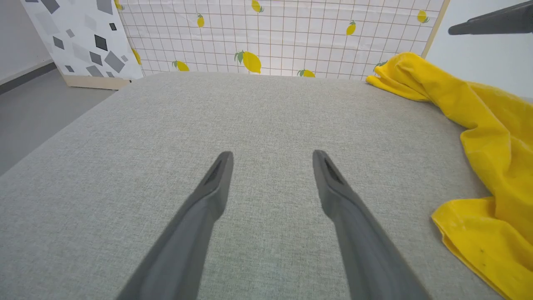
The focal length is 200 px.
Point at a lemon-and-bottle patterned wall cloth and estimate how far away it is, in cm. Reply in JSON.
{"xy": [328, 38], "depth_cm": 78.4}
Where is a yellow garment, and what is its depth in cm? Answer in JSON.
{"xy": [485, 224], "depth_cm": 14.2}
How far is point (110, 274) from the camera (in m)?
0.14
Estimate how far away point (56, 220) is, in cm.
17.0
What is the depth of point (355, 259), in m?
0.06
